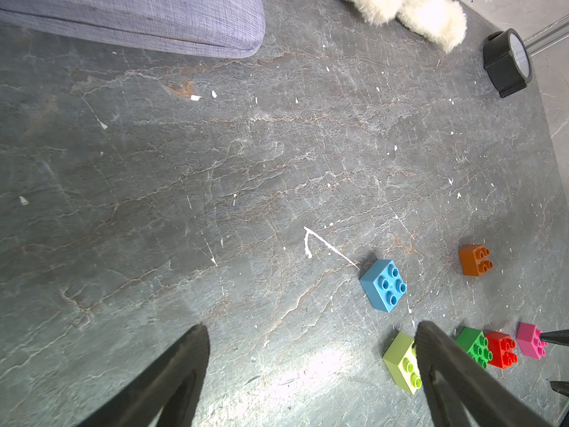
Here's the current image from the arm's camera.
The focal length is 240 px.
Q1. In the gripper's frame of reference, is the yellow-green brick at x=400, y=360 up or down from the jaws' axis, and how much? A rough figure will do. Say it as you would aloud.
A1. down thirteen centimetres

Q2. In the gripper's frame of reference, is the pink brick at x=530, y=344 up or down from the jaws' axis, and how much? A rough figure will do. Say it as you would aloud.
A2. down twenty-four centimetres

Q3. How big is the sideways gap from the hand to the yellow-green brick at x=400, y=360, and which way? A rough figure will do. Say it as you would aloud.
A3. right eight centimetres

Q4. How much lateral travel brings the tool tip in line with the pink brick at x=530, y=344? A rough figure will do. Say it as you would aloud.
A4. right thirty-two centimetres

